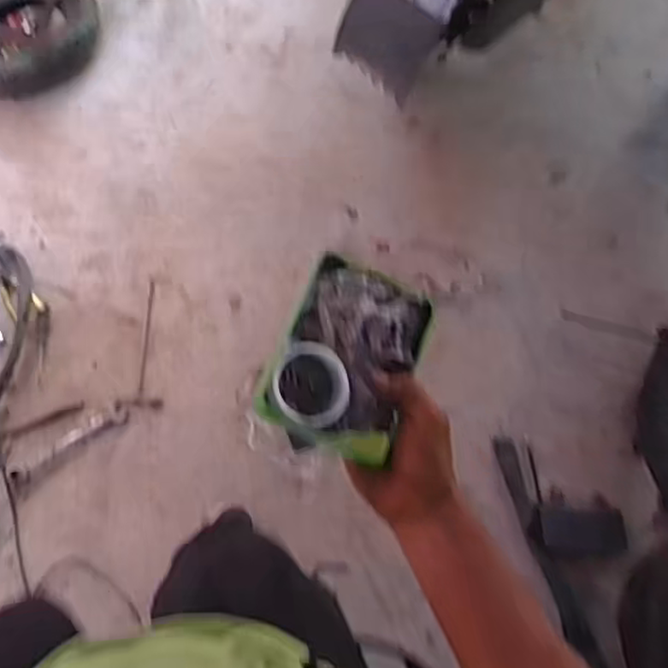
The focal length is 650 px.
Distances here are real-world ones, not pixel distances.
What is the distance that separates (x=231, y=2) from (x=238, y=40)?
127 mm

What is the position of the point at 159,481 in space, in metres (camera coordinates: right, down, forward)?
(-0.380, 0.305, 1.411)

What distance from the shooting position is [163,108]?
63.41 inches

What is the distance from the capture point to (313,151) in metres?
1.61

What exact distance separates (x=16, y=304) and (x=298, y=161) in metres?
0.77

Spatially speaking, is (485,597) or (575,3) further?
(575,3)

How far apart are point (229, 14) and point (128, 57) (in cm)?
32.1

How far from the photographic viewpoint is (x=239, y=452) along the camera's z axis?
145.6 centimetres

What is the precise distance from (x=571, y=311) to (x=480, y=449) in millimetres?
377

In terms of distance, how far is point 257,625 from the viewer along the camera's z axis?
0.60m

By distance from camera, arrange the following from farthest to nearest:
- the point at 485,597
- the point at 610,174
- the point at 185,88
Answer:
1. the point at 610,174
2. the point at 185,88
3. the point at 485,597

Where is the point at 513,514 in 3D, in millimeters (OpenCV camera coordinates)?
(350, 357, 1589)

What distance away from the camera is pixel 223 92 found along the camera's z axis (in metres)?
1.67

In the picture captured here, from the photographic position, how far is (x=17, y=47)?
1.74 meters

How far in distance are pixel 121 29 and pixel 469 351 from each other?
4.086 feet

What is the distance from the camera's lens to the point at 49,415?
54.47 inches

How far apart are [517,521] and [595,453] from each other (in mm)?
234

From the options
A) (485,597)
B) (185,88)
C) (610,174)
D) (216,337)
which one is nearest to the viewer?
(485,597)

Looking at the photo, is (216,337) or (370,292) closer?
(370,292)

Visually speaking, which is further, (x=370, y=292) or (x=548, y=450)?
(x=548, y=450)

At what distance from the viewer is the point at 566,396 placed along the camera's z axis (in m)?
1.66

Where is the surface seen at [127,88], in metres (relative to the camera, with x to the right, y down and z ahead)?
(-0.542, -0.651, 1.579)

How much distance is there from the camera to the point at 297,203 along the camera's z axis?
5.307 feet
